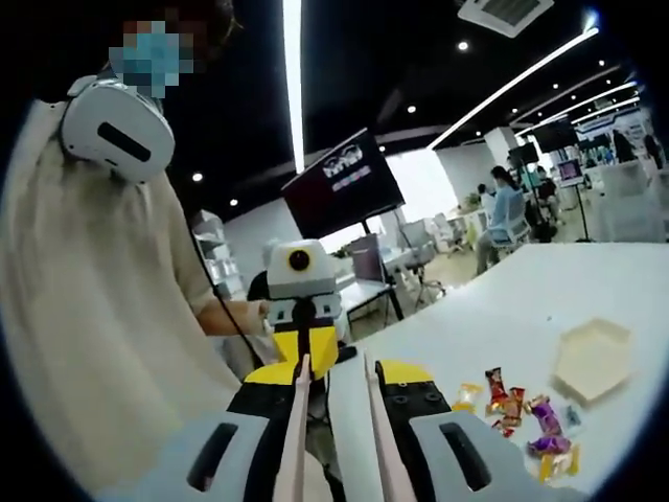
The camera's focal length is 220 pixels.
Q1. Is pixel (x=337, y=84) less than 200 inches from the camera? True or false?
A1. true

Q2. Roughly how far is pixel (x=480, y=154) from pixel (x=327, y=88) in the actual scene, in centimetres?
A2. 486.3 centimetres

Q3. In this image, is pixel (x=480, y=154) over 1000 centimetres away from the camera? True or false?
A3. false

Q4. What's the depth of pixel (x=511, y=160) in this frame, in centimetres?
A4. 277.5 centimetres

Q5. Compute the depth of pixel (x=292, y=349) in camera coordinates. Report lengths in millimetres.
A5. 145 millimetres

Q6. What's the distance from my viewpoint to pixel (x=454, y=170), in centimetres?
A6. 479.8 centimetres

